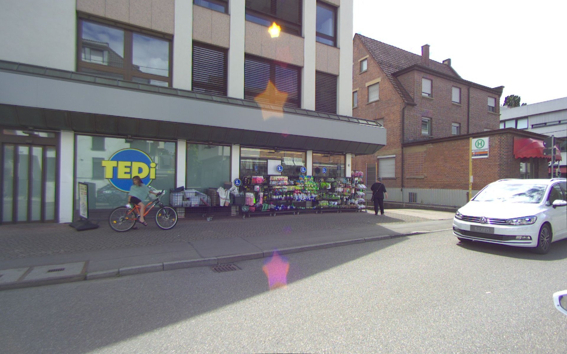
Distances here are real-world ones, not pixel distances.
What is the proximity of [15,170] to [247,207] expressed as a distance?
261 inches

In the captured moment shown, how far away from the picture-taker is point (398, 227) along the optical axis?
9.30m

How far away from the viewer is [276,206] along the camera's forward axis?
10.9m

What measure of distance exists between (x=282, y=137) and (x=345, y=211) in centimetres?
412

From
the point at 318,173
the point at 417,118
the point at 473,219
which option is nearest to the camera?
the point at 473,219

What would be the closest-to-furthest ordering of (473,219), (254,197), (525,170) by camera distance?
(473,219) < (254,197) < (525,170)

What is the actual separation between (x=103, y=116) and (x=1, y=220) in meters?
3.69

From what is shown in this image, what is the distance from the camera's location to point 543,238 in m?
6.53

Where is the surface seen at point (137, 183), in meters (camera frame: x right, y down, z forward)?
(-3.95, 0.11, 7.77)

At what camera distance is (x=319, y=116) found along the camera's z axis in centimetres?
1144

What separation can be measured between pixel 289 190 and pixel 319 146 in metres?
2.14

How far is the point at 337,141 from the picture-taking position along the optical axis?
473 inches

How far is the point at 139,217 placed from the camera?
296 inches

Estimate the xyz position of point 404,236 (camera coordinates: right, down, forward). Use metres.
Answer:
(3.35, 1.55, 8.22)

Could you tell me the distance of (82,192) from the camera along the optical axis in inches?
293

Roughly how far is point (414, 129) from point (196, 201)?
18.6 metres

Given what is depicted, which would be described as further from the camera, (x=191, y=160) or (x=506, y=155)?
(x=506, y=155)

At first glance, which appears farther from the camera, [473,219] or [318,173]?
[318,173]

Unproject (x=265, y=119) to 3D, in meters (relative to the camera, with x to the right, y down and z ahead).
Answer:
(-0.72, -2.02, 10.13)

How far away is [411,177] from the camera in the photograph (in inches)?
822

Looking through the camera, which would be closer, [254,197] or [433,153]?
[254,197]

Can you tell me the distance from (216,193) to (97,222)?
3.41 meters

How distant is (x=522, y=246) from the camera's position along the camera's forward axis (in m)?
6.82
